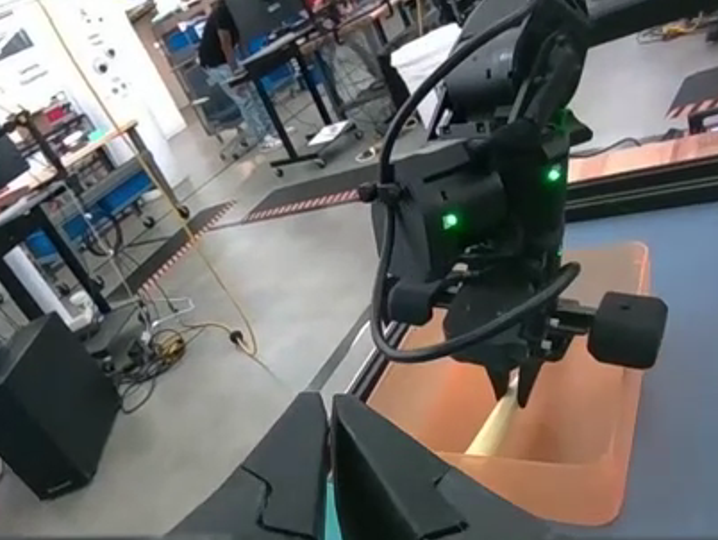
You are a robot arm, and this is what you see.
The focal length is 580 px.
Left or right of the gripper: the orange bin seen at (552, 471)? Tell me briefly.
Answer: To grasp the orange bin seen at (552, 471), the jaws have to slide right.
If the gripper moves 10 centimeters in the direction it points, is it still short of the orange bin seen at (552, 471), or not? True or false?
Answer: true
